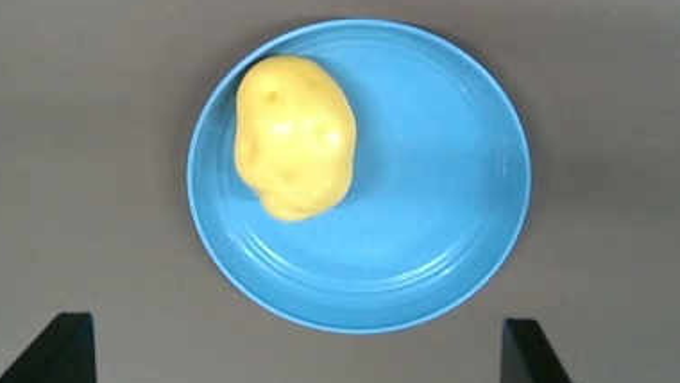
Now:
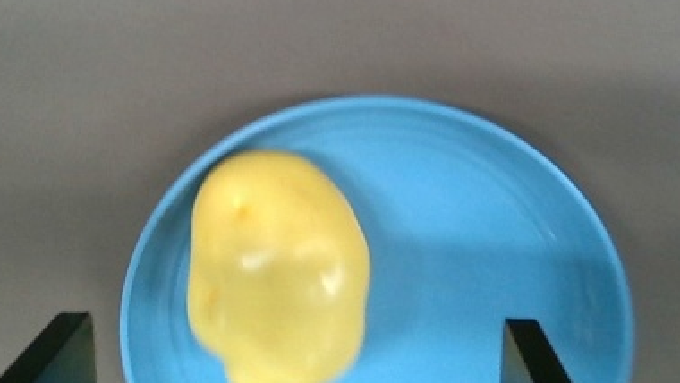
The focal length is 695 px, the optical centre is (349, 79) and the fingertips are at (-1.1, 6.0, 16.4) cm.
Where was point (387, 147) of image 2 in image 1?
[368, 54]
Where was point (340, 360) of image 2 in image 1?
[336, 194]
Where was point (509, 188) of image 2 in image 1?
[453, 85]
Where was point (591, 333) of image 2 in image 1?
[504, 188]
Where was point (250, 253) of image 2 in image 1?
[278, 122]
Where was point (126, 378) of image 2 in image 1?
[191, 211]
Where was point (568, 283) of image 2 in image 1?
[490, 152]
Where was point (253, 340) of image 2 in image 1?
[279, 179]
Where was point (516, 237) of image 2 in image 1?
[456, 119]
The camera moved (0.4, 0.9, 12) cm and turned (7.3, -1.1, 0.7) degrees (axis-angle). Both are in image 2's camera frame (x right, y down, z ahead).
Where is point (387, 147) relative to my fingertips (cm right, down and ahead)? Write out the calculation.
In image 1: (368, 54)
Lens distortion: small
Without the rotation = (368, 54) rotated by (-7.3, 1.1, -0.7) degrees = (382, 142)
Shift in x = 382 - 387 = -5 px, too small to triangulate
Depth ≈ 27.2 cm
Right of the camera = (x - centre x) * depth / focal length = (387 - 349) * 27.2 / 695 = 1.5 cm
Down from the camera = (y - centre y) * depth / focal length = (147 - 79) * 27.2 / 695 = 2.7 cm
From the fingertips = (right, down, depth) - fingertips = (1.5, 2.7, 27.2) - (-1.1, 6.0, 16.4) = (2.6, -3.3, 10.8) cm
If I closed now, would that point be between the fingertips? no
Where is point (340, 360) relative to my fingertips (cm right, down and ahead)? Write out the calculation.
In image 1: (336, 194)
Lens distortion: small
Without the rotation = (336, 194) rotated by (-7.3, 1.1, -0.7) degrees = (351, 287)
Shift in y = 287 - 360 = -73 px
Pixels from centre = 287 - 79 = 208 px
Depth = (focal length * move down - pixels from centre * move ahead) / shift = (695 * 0.9 - 208 * 12) / (-73) = (625.5 - 2496) / (-73) = -1870.5 / (-73) = 25.6 cm
Right of the camera = (x - centre x) * depth / focal length = (340 - 349) * 25.6 / 695 = -0.3 cm
Down from the camera = (y - centre y) * depth / focal length = (360 - 79) * 25.6 / 695 = 10.4 cm
From the fingertips = (right, down, depth) - fingertips = (-0.3, 10.4, 25.6) - (-1.1, 6.0, 16.4) = (0.8, 4.4, 9.2) cm
If I closed now, would that point be between the fingertips? no
